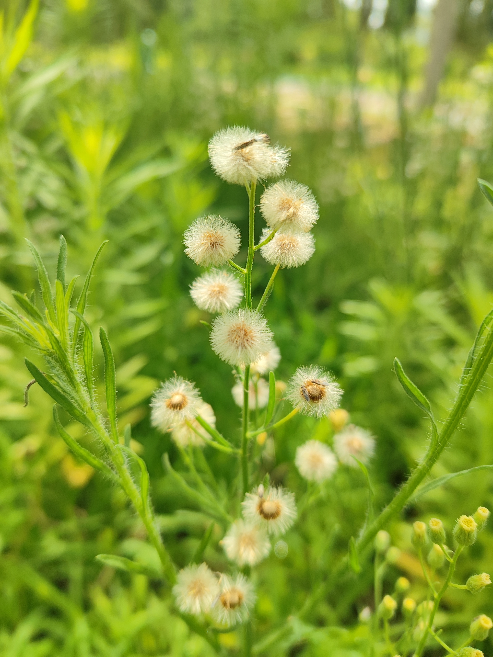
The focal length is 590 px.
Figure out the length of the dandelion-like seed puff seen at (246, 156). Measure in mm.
Around 17 millimetres, longest side.
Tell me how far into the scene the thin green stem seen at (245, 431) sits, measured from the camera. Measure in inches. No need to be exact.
Estimated at 6 inches.
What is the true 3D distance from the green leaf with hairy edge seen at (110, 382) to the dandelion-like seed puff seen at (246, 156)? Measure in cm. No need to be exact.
Just about 6 centimetres.
